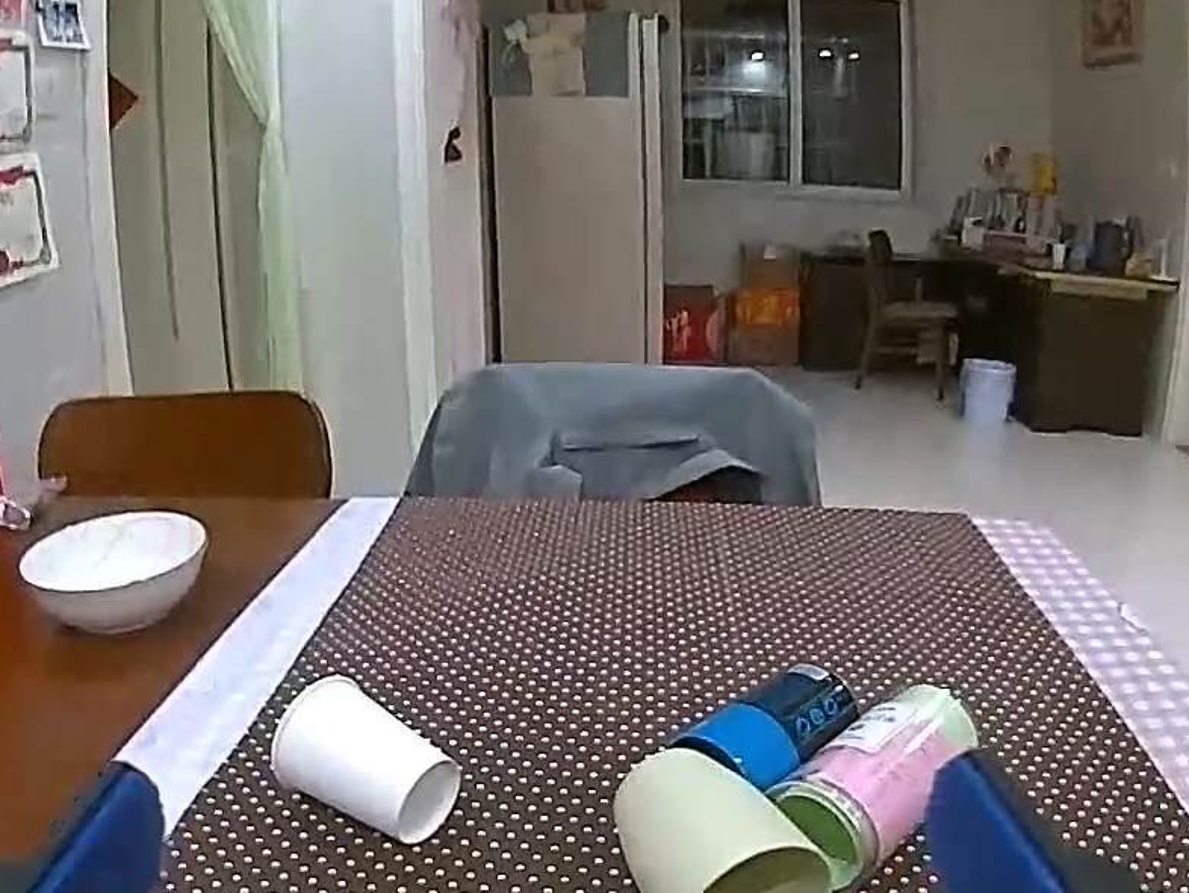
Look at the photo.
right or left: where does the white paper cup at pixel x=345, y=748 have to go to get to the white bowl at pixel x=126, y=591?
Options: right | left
left
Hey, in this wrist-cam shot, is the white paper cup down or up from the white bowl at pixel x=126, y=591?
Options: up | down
down
